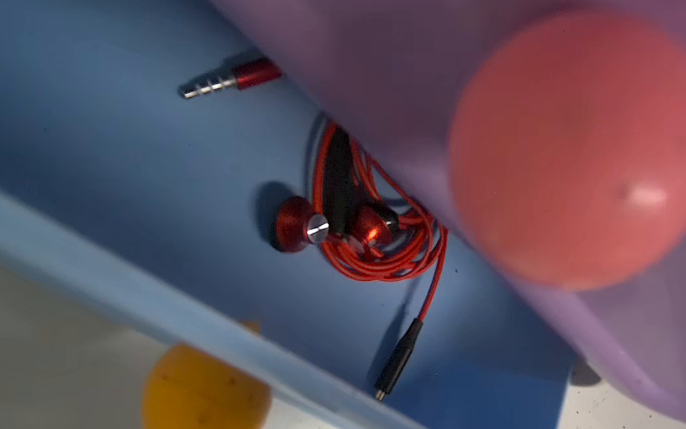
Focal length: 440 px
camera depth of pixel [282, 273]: 140mm
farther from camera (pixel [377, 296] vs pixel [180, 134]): Pixel [377, 296]
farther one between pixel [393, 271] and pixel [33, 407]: Pixel [393, 271]
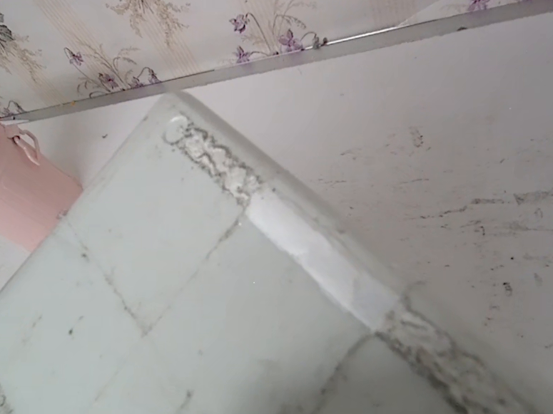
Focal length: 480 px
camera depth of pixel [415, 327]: 100mm
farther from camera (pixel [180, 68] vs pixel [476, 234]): Pixel [180, 68]
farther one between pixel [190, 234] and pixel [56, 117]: Pixel [56, 117]
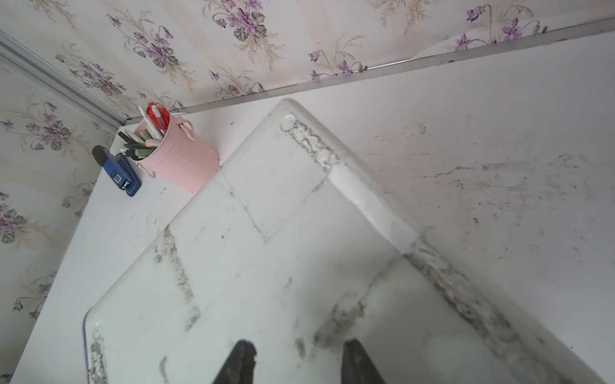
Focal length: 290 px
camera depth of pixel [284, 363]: 112mm
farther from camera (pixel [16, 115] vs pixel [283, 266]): Pixel [16, 115]
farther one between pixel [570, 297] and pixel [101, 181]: Pixel [101, 181]
